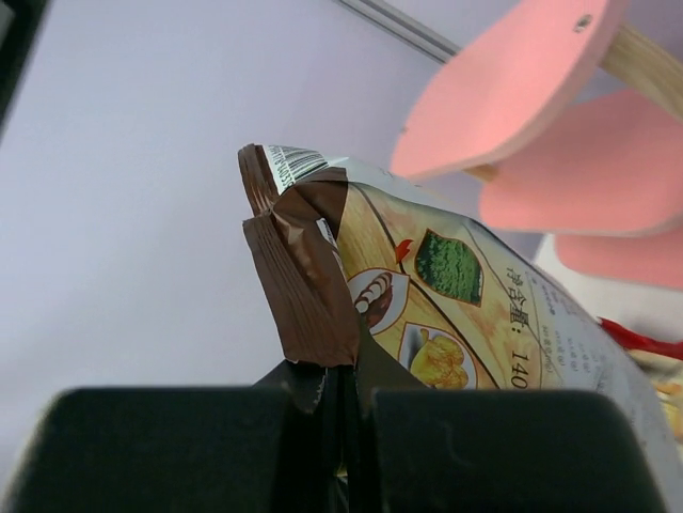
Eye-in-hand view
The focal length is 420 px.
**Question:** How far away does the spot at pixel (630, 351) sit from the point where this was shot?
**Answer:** 47.6 centimeters

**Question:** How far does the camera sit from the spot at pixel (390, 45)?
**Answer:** 74.7 centimeters

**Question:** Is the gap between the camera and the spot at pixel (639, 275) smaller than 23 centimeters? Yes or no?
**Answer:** no

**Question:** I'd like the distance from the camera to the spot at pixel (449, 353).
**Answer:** 14.8 centimeters

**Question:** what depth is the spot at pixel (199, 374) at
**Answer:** 73.6 centimeters

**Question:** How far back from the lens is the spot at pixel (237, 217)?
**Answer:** 72.2 centimeters

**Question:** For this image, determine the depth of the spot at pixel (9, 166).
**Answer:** 64.1 centimeters

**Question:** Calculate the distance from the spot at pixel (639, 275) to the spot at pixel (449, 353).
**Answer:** 54.1 centimeters

